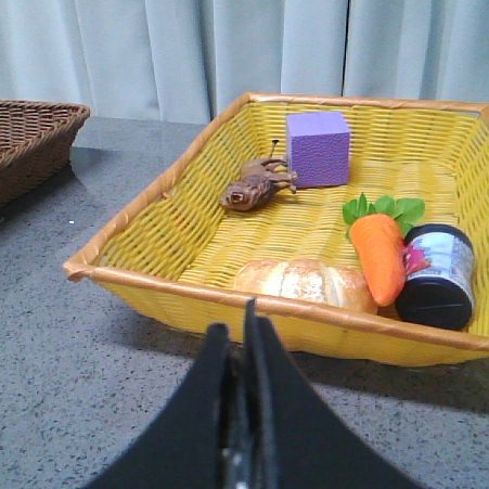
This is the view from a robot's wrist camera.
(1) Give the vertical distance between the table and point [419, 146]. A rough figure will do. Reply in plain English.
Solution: Its height is 4 cm.
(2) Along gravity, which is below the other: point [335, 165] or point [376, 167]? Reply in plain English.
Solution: Point [376, 167] is lower.
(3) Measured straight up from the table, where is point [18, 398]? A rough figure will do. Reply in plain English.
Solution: Its height is 0 cm.
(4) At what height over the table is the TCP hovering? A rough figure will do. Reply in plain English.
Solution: The drop is 17 cm.
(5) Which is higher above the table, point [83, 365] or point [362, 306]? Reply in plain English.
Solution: It's point [362, 306].
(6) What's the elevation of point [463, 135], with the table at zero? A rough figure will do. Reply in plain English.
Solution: It's 5 cm up.
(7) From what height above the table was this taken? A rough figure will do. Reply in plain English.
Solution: The camera is at 25 cm.
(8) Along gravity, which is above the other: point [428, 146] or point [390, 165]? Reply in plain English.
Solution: It's point [428, 146].
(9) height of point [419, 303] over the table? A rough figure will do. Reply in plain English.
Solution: Its height is 4 cm.
